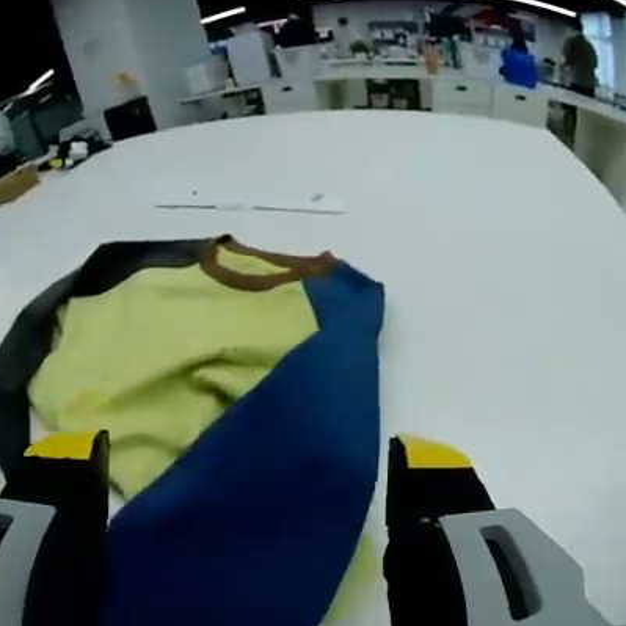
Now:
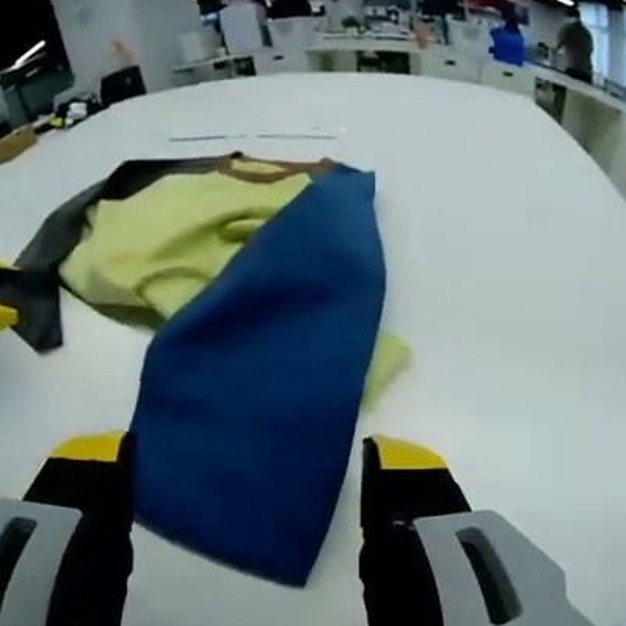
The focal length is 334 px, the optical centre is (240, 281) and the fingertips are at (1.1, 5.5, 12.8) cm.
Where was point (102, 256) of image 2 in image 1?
[63, 393]
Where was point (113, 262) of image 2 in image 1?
[72, 406]
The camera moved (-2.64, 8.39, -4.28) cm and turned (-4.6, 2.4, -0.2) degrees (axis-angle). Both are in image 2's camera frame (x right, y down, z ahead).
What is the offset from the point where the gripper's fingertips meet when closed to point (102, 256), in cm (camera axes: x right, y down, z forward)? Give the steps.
Match in image 1: (63, 393)
Lens distortion: too large to triangulate
Depth by eye ≈ 24.8 cm
Right of the camera ≈ -10.9 cm
Down from the camera ≈ -2.0 cm
Offset = (right, down, depth) − fingertips = (-10.9, -2.0, 24.8) − (1.1, 5.5, 12.8) = (-12.0, -7.5, 12.0) cm
Between the fingers? no
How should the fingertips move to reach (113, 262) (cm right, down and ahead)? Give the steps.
Match in image 1: (72, 406)
Lens distortion: too large to triangulate
Depth by eye ≈ 23.6 cm
Right of the camera ≈ -9.5 cm
Down from the camera ≈ -1.4 cm
Offset = (right, down, depth) − fingertips = (-9.5, -1.4, 23.6) − (1.1, 5.5, 12.8) = (-10.6, -6.9, 10.8) cm
Between the fingers? no
